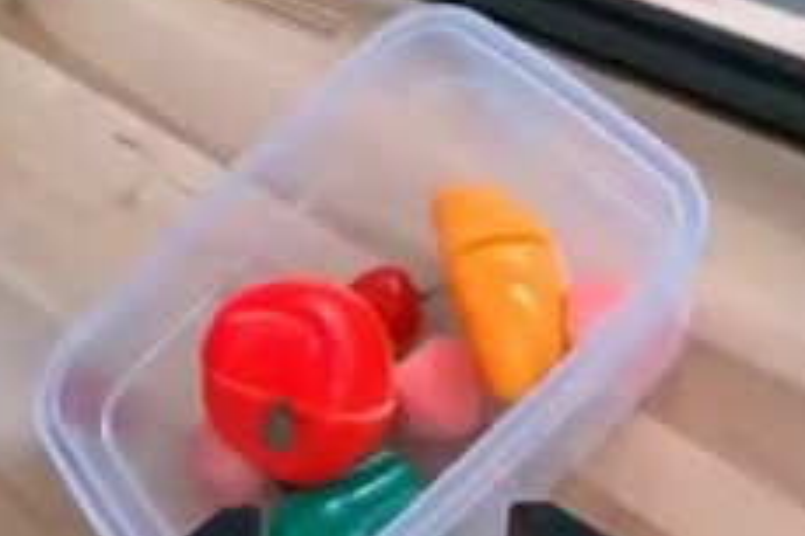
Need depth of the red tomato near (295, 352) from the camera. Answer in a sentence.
The red tomato near (295, 352) sits 12.7in from the camera.
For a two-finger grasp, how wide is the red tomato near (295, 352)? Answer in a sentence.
The estimated width of the red tomato near (295, 352) is 2.1in.
